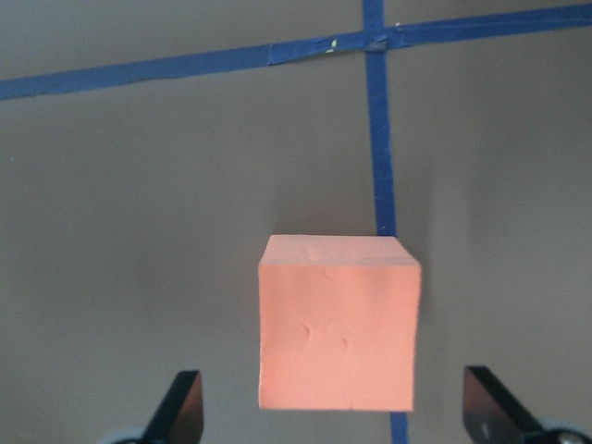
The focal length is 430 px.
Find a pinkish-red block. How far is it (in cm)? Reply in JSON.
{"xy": [339, 295], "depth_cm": 16.1}
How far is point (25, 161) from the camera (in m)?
0.214
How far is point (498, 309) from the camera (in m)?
0.221
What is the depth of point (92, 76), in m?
0.206
